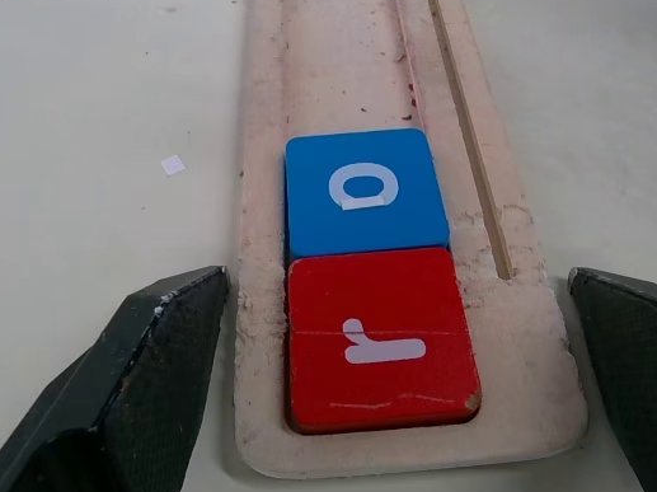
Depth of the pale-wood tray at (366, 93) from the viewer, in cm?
12.8 centimeters
